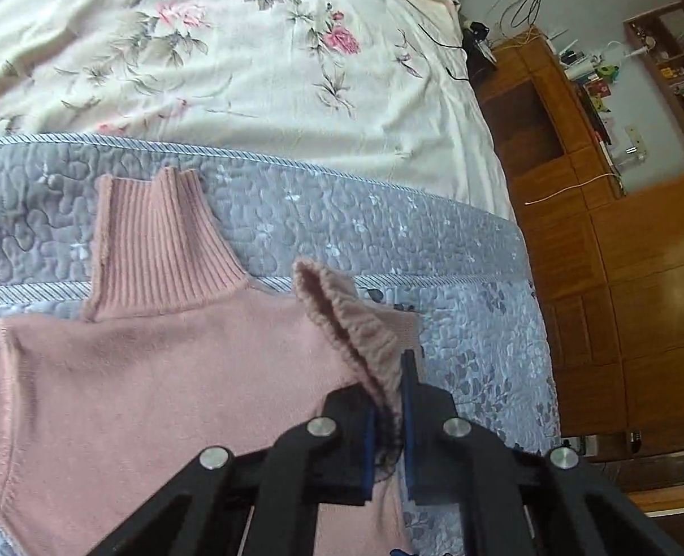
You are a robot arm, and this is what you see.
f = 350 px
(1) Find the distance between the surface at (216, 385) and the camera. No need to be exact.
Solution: 0.30 m.
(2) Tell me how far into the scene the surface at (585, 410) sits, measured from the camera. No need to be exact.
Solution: 1.34 m.
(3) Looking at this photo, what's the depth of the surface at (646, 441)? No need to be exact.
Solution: 1.11 m.
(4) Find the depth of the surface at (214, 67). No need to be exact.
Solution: 0.40 m.
